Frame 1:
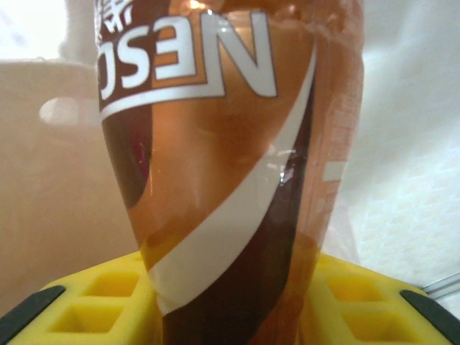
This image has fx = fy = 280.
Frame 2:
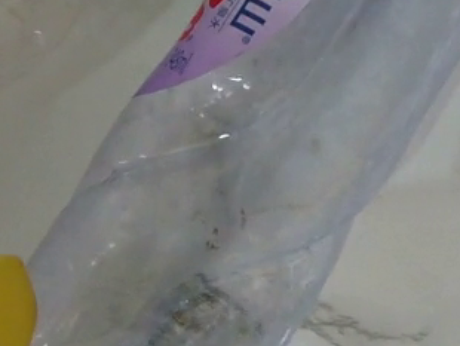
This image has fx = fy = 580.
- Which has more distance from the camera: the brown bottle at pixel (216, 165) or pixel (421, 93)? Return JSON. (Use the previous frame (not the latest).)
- {"answer": "pixel (421, 93)"}
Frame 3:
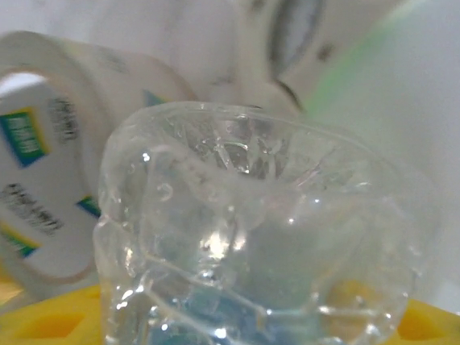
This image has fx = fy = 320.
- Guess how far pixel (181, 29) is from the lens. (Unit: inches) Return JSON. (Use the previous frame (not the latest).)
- {"answer_in": 6.0}
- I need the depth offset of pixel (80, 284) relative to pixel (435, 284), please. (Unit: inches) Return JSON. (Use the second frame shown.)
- {"answer_in": -1.8}
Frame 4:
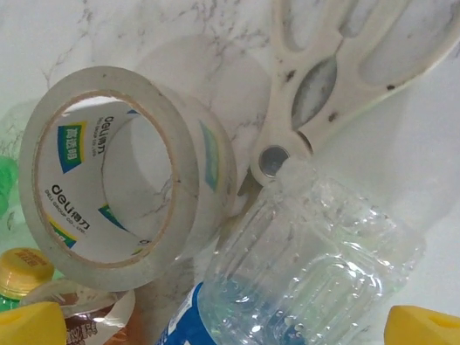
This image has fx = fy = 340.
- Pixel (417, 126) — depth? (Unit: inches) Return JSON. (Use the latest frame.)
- {"answer_in": 6.1}
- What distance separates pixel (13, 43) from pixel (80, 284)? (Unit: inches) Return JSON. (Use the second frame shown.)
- {"answer_in": 2.9}
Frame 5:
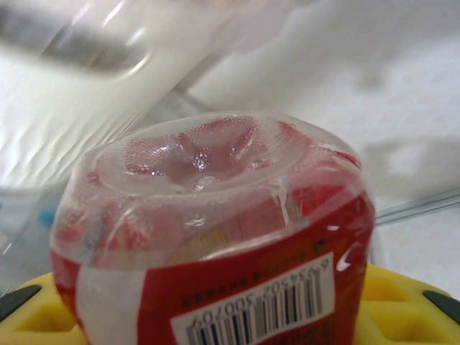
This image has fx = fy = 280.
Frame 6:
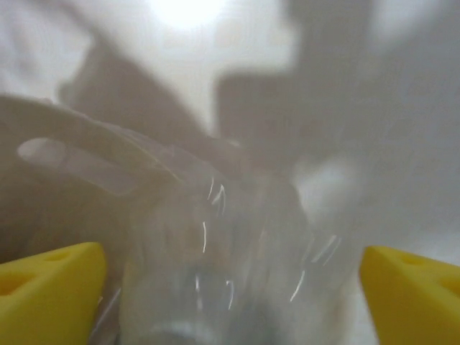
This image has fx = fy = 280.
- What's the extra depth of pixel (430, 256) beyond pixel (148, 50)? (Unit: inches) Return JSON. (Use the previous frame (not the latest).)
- {"answer_in": 21.9}
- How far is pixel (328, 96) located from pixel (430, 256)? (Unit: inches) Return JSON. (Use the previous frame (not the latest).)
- {"answer_in": 20.1}
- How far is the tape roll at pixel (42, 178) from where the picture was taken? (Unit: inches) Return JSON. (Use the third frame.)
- {"answer_in": 6.1}
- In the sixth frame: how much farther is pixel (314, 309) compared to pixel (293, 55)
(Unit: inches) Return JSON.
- {"answer_in": 8.8}
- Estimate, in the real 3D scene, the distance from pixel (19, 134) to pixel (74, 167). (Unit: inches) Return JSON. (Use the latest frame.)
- {"answer_in": 1.9}
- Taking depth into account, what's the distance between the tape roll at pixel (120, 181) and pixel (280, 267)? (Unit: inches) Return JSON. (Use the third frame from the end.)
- {"answer_in": 5.0}
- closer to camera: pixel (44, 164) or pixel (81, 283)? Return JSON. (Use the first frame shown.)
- {"answer": "pixel (81, 283)"}
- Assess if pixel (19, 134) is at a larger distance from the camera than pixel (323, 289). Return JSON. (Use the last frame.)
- {"answer": false}
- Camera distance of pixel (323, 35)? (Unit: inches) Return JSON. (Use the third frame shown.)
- {"answer_in": 3.8}
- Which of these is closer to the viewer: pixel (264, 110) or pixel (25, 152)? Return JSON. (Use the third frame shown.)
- {"answer": "pixel (264, 110)"}
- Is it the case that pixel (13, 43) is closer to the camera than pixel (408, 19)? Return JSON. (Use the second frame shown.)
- {"answer": false}
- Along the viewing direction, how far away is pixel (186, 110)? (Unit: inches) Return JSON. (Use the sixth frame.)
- {"answer_in": 11.5}
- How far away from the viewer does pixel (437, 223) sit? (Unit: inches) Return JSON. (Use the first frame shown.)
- {"answer_in": 21.3}
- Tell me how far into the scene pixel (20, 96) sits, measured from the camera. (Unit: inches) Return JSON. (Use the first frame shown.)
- {"answer_in": 7.2}
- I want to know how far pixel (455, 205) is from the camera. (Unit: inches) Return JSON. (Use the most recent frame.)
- {"answer_in": 13.8}
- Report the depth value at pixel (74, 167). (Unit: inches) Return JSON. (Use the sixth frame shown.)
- {"answer_in": 8.7}
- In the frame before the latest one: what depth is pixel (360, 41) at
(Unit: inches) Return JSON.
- {"answer_in": 16.5}
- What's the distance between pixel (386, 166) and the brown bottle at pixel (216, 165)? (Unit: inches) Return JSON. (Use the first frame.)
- {"answer_in": 17.1}
